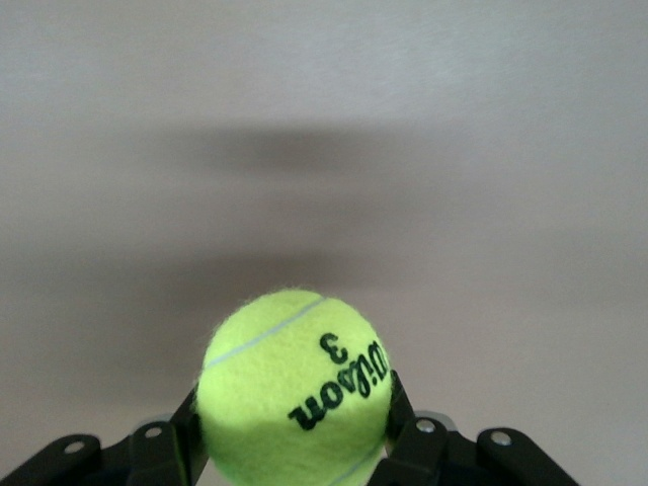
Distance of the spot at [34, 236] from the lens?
~32.7 centimetres
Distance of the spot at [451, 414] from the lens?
~37.1 centimetres
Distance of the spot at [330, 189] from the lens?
~30.2 centimetres
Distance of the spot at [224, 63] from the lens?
~27.4 centimetres
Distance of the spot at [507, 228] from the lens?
~30.5 centimetres
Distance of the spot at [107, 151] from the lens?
~30.0 centimetres
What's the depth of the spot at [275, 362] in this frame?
~12.1 centimetres
